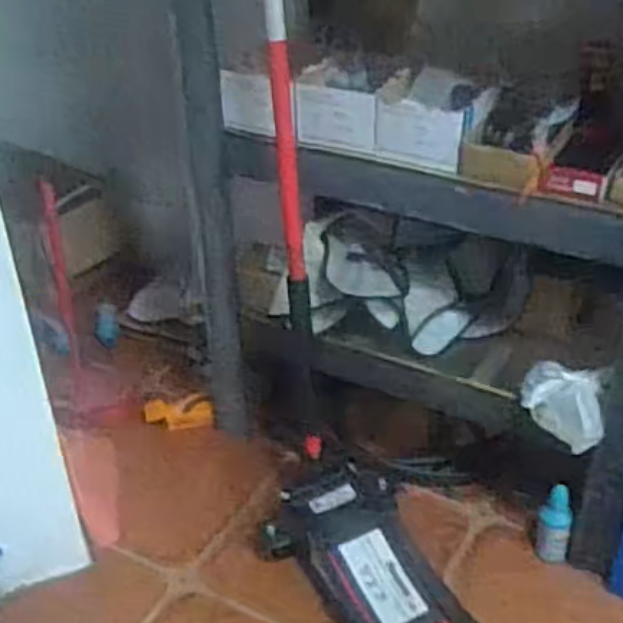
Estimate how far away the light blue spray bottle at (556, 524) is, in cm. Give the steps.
Edges: (560, 484), (549, 563)
Real size ≈ 17.2 cm
Size in the image = √((560 − 549)² + (563 − 484)²) = 80 px
Focal length ≈ 870 px
Depth = focal length × real size / size in the image = 870 × 17.2 / 80 = 187.1 cm
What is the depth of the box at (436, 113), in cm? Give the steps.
Edges: (376, 98), (484, 126)
Real size ≈ 20.9 cm
Size in the image = √((484 − 376)² + (126 − 98)²) = 112 px
Depth = focal length × real size / size in the image = 870 × 20.9 / 112 = 162.3 cm
